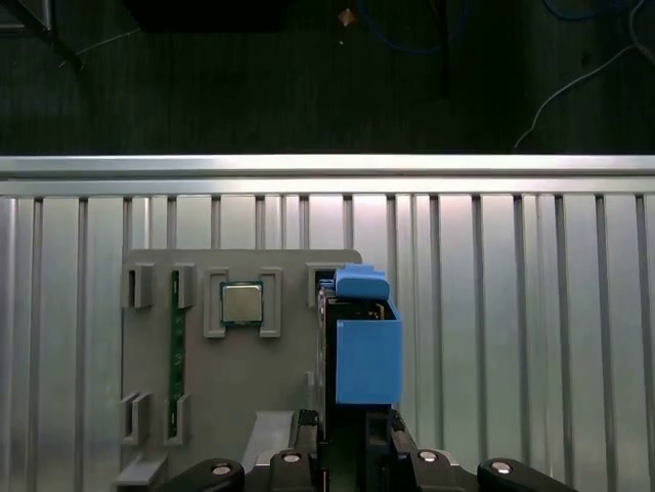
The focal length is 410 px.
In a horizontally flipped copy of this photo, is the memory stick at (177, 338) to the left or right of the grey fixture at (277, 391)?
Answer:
right
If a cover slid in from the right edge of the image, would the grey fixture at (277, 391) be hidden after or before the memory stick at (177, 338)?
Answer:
before
